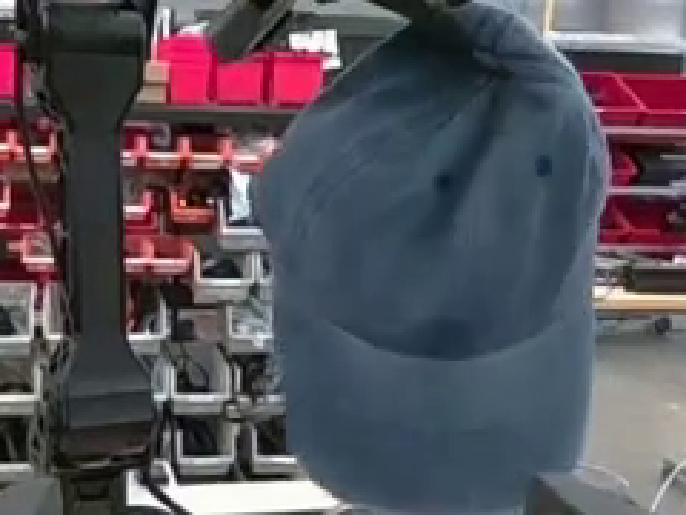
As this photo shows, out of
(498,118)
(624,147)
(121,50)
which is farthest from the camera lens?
(624,147)

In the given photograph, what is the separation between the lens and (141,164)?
225.8 centimetres

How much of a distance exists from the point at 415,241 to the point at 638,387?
167.16 inches

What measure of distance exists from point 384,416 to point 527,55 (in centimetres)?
17.9

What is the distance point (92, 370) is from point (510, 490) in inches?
11.90

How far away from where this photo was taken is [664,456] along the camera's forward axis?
11.568 ft

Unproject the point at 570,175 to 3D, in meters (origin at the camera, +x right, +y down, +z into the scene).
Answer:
(0.100, -0.036, 0.447)

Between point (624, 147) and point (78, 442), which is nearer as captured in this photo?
point (78, 442)

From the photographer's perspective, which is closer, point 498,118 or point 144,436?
point 498,118

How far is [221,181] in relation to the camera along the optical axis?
231.7 cm

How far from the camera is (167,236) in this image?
2.29 metres

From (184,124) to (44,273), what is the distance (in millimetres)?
561

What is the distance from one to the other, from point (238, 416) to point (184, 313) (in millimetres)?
300

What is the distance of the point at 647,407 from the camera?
4.14 m

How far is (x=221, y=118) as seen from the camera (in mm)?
2304

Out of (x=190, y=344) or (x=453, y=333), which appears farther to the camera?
(x=190, y=344)

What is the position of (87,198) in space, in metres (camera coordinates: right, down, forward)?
(-0.173, -0.040, 0.611)

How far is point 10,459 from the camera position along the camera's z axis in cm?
227.4

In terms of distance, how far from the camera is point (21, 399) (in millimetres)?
2190

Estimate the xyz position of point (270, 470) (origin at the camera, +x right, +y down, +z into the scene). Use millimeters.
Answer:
(-200, 573, 2447)

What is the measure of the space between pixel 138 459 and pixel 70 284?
14.1 cm

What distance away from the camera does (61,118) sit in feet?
1.97

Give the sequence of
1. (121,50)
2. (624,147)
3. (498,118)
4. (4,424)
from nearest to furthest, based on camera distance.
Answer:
(498,118) < (121,50) < (4,424) < (624,147)
